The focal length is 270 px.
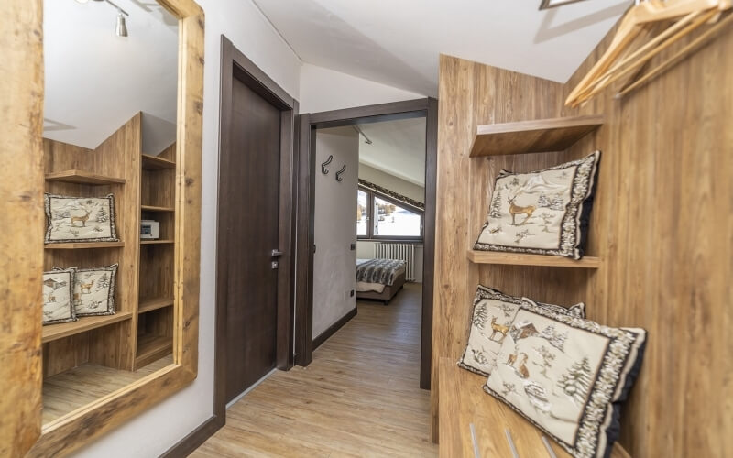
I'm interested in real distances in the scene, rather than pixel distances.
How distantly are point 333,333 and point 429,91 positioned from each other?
2617 mm

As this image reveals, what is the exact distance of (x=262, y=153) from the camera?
2111mm

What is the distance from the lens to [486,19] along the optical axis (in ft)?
3.79

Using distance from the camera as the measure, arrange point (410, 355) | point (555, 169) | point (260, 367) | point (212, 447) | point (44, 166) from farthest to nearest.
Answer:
point (410, 355)
point (260, 367)
point (212, 447)
point (555, 169)
point (44, 166)

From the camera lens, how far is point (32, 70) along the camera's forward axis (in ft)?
2.77

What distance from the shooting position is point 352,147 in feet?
11.5

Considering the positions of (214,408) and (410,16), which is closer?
(410,16)

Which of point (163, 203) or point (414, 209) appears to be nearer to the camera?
point (163, 203)

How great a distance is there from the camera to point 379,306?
4.33 m

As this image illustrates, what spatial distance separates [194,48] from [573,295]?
216cm

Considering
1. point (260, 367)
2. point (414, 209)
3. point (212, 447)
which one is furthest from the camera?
point (414, 209)

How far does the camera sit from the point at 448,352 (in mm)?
1482

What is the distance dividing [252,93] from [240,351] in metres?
1.86

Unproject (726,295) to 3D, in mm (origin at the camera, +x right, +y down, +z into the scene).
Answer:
(749, 138, 568)

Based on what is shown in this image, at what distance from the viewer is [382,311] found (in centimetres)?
404

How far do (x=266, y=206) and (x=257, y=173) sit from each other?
0.27 meters

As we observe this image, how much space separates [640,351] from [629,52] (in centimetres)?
91

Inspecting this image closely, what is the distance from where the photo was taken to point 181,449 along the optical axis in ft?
4.52

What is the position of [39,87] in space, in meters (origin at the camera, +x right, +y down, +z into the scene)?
(-1.03, -0.45, 0.86)

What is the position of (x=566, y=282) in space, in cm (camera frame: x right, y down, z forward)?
(92, 25, 126)

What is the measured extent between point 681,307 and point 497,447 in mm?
654

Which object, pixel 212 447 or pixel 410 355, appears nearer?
pixel 212 447

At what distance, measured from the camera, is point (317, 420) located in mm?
1729
